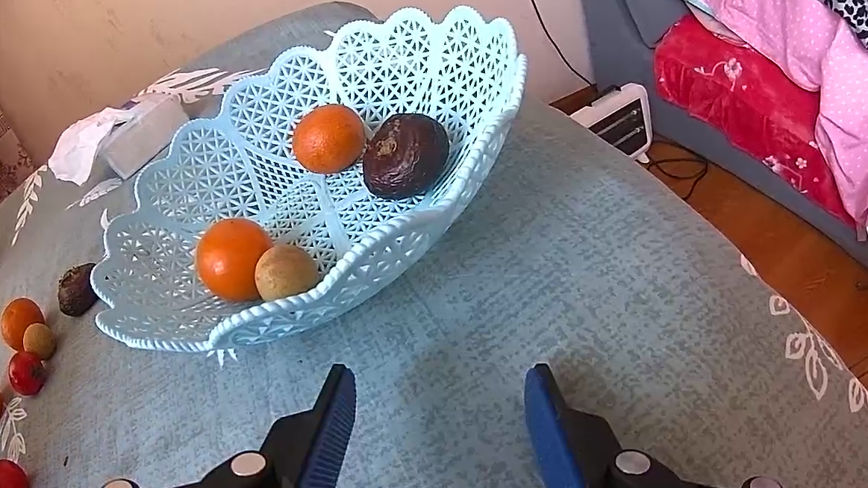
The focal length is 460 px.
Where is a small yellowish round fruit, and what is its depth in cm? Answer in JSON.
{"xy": [285, 269], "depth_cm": 16.9}
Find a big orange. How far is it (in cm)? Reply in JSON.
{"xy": [231, 246], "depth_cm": 18.1}
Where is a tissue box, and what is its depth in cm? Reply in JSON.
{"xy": [140, 138], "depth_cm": 36.2}
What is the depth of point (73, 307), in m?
0.23
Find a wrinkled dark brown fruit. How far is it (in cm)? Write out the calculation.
Location: (405, 155)
Endpoints: (405, 113), (405, 197)
Size in pixels = 197 - 113 = 84 px
Physical size ≈ 3.7 cm
Depth = focal length * physical size / size in pixels = 460 * 3.7 / 84 = 20.3 cm
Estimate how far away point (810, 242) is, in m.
0.88
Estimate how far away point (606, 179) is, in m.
0.17
